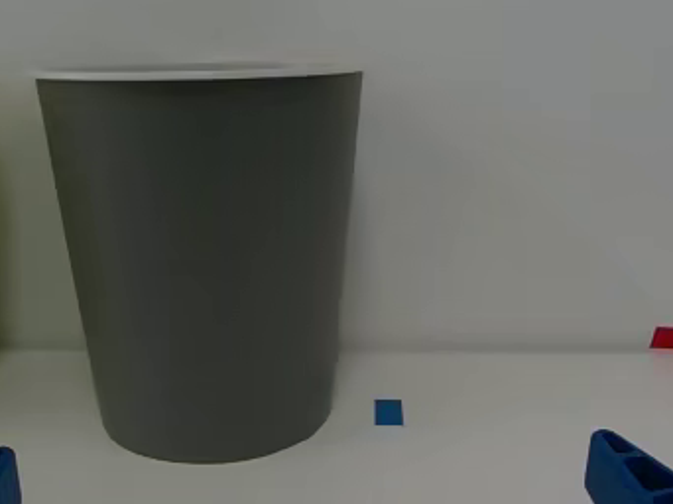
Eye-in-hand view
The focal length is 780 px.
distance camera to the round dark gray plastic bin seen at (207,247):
0.411 meters
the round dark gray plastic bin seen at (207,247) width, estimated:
0.160 meters
